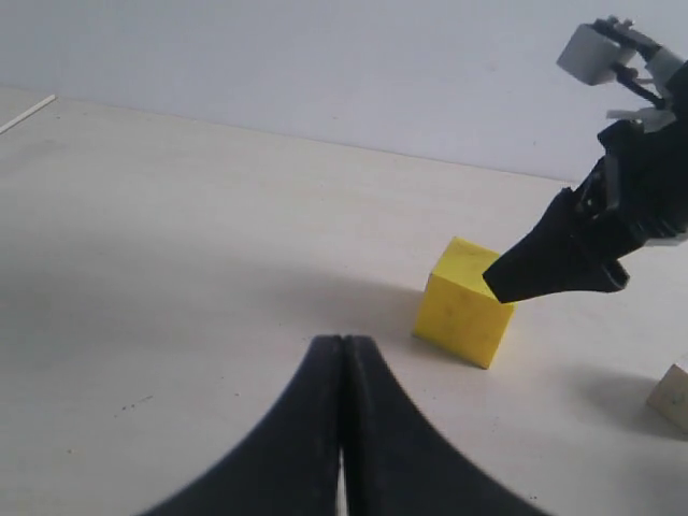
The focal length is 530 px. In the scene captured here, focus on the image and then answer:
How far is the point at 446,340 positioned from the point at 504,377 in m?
0.048

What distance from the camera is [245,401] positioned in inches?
12.98

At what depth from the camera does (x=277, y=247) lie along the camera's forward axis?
0.470 meters

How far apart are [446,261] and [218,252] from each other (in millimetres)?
194

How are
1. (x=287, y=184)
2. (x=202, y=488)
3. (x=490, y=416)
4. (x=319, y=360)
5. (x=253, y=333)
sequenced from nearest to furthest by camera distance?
(x=202, y=488) < (x=319, y=360) < (x=490, y=416) < (x=253, y=333) < (x=287, y=184)

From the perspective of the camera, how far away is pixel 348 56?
2.021 feet

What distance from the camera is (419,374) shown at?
14.63 inches

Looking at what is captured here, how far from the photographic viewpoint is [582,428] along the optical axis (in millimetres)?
355

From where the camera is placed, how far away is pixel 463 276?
0.369 metres

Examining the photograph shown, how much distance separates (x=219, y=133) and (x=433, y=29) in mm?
279

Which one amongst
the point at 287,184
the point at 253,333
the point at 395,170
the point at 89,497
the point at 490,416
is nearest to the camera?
the point at 89,497

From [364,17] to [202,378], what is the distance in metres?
0.433

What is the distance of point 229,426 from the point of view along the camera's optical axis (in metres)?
0.314

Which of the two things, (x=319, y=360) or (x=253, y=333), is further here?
(x=253, y=333)

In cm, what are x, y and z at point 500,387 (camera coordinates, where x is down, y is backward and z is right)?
(10.8, -37.4, 11.1)

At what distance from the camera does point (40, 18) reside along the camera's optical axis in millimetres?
610

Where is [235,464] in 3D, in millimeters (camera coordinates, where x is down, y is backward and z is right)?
(30, -69, -14)

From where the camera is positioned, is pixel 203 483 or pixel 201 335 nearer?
pixel 203 483

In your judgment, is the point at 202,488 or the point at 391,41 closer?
the point at 202,488

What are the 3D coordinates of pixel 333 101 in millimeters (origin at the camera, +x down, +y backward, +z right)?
(-162, -648, -10)

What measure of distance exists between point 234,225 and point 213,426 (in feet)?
0.711

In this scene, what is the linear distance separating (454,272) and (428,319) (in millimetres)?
43

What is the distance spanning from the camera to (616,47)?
277 mm
